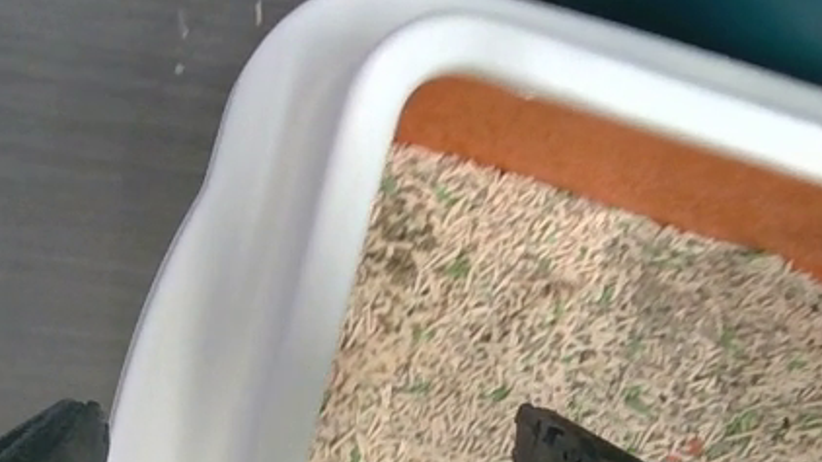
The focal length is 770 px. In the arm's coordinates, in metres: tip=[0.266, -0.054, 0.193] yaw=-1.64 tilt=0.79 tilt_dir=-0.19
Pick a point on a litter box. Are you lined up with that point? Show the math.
Litter box: at (663, 129)
Going straight down, the gripper lands at: (299, 406)
Gap right in the image ≈ 0.083 m
Gap up in the image ≈ 0.061 m
Image right, in the arm's axes = (cos(yaw), sin(yaw)) = (cos(-1.64), sin(-1.64)) = (-0.069, -0.998)
Image up, in the arm's axes = (-sin(yaw), cos(yaw)) = (0.998, -0.069)
Move = gap right × image right + gap up × image up = 0.083 × (-0.069, -0.998) + 0.061 × (0.998, -0.069) = (0.055, -0.087) m
New position = tip + move = (0.266, -0.054) + (0.055, -0.087) = (0.321, -0.141) m
Length of the move = √(0.055² + (-0.087)²) = 0.103 m
Lined up (within 0.02 m)? 0.103 ≥ 0.02, so no
